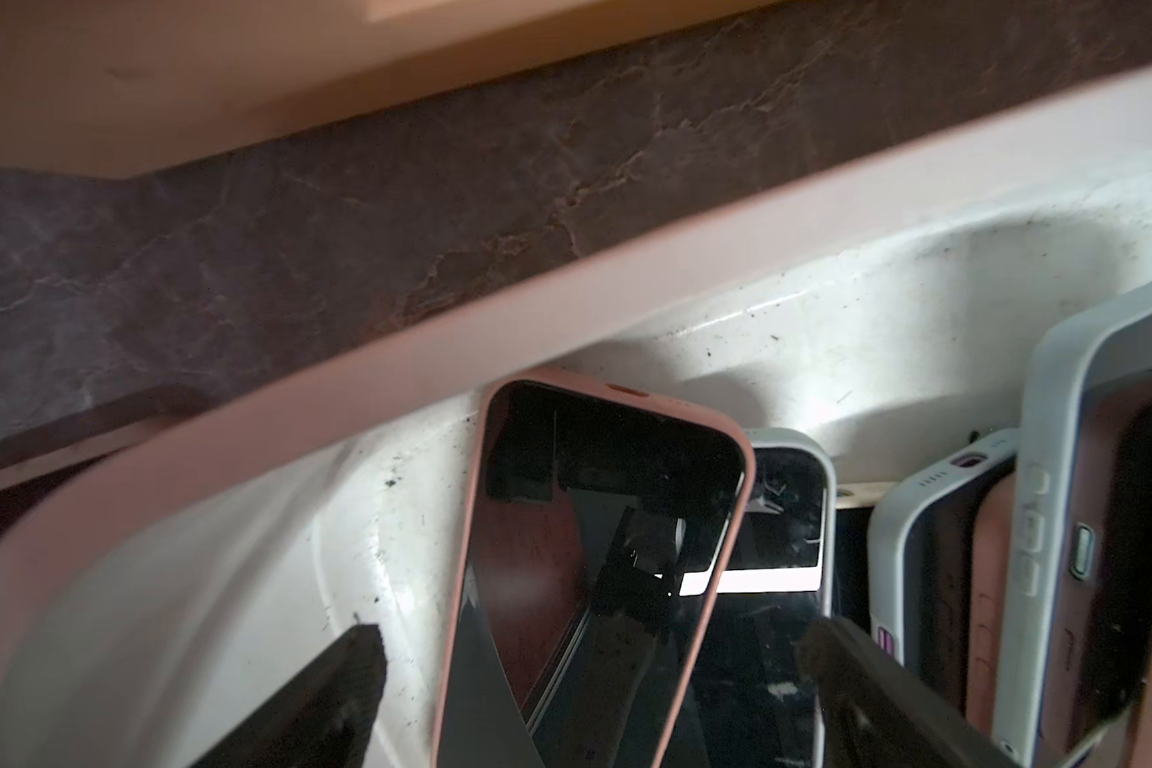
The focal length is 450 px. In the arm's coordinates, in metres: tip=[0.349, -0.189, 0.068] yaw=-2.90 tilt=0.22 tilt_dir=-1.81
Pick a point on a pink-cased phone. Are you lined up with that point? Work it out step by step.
Pink-cased phone: pixel (624, 398)
Where the gripper would land: (583, 508)
Error right in the picture ~ 0.009 m
Error up in the picture ~ 0.041 m
Picture right, in the arm's axes = (cos(yaw), sin(yaw)) = (cos(-2.90), sin(-2.90)) = (-0.971, -0.239)
Picture up, in the arm's axes = (-sin(yaw), cos(yaw)) = (0.239, -0.971)
Move = error right * picture right + error up * picture up = 0.009 * (-0.971, -0.239) + 0.041 * (0.239, -0.971) = (0.001, -0.042) m
Target = tip + move = (0.349, -0.189) + (0.001, -0.042) = (0.350, -0.231) m
Length of the move = sqrt(0.001**2 + (-0.042)**2) = 0.042 m
Lined up (within 0.02 m)? 0.042 >= 0.02, so no
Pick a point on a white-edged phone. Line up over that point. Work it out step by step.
White-edged phone: pixel (922, 518)
Where the gripper would land: (583, 508)
Error right in the picture ~ 0.092 m
Error up in the picture ~ 0.008 m (measured in the arm's xy plane; from this camera angle, the point appears below the landing spot)
Picture right, in the arm's axes = (cos(yaw), sin(yaw)) = (cos(-2.90), sin(-2.90)) = (-0.971, -0.239)
Picture up, in the arm's axes = (-sin(yaw), cos(yaw)) = (0.239, -0.971)
Move = error right * picture right + error up * picture up = 0.092 * (-0.971, -0.239) + 0.008 * (0.239, -0.971) = (-0.087, -0.030) m
Target = tip + move = (0.349, -0.189) + (-0.087, -0.030) = (0.262, -0.219) m
Length of the move = sqrt((-0.087)**2 + (-0.030)**2) = 0.092 m
Lined up to begin with (within 0.02 m)? 0.092 >= 0.02, so no
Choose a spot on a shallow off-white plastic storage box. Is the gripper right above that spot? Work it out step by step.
Shallow off-white plastic storage box: pixel (846, 309)
Where the gripper would land: (583, 508)
Error right in the picture ~ 0.081 m
Error up in the picture ~ 0.059 m
Picture right, in the arm's axes = (cos(yaw), sin(yaw)) = (cos(-2.90), sin(-2.90)) = (-0.971, -0.239)
Picture up, in the arm's axes = (-sin(yaw), cos(yaw)) = (0.239, -0.971)
Move = error right * picture right + error up * picture up = 0.081 * (-0.971, -0.239) + 0.059 * (0.239, -0.971) = (-0.065, -0.077) m
Target = tip + move = (0.349, -0.189) + (-0.065, -0.077) = (0.284, -0.266) m
Length of the move = sqrt((-0.065)**2 + (-0.077)**2) = 0.101 m
Lined up (within 0.02 m)? 0.101 >= 0.02, so no
